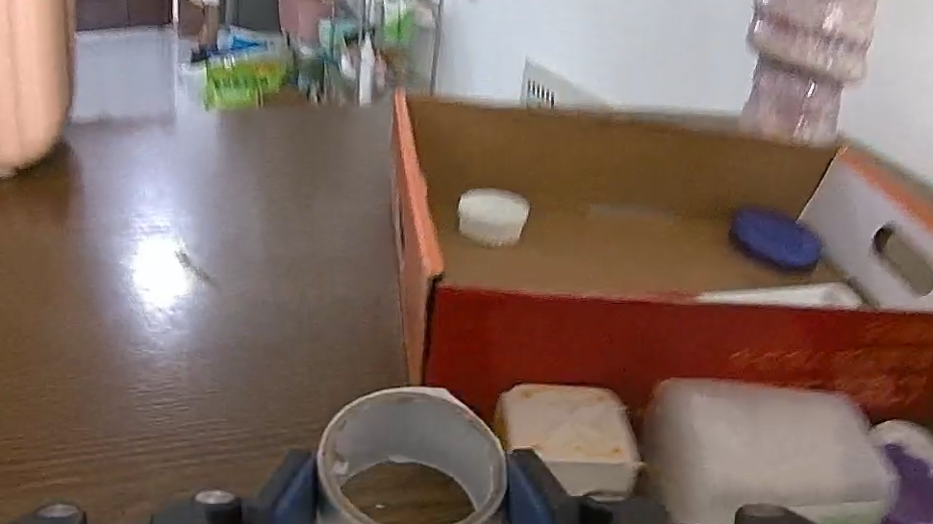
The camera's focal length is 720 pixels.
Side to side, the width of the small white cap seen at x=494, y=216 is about 41 mm.
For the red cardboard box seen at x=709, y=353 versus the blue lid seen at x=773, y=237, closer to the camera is the red cardboard box.
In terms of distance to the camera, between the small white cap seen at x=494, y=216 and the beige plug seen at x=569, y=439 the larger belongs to the small white cap.
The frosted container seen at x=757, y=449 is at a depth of 223 mm.
